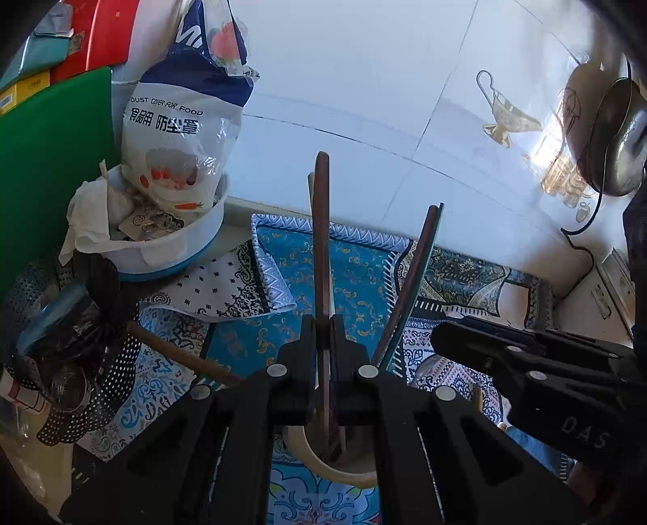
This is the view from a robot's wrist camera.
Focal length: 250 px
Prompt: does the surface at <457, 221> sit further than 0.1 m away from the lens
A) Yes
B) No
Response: A

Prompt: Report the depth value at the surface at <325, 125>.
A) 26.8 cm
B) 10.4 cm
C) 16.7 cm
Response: A

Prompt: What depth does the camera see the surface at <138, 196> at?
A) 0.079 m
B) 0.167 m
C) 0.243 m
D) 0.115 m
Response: C

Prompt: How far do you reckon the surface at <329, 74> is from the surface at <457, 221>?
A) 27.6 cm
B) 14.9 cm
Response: A

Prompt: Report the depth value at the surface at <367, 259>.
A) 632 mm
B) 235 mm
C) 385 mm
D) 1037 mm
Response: C

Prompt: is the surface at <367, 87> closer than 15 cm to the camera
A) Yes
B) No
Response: B

